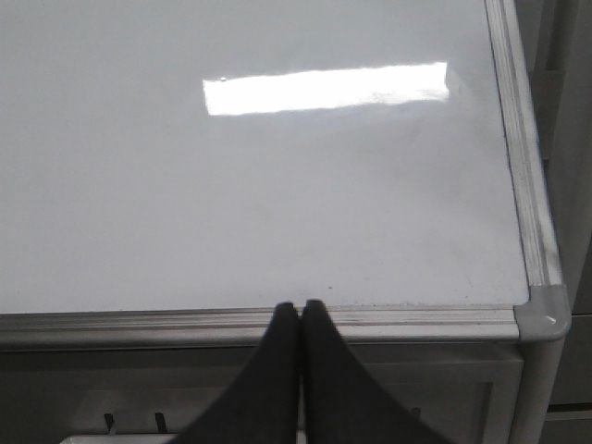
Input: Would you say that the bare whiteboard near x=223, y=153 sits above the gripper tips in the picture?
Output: yes
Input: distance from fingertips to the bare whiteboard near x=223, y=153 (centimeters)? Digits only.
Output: 20.3
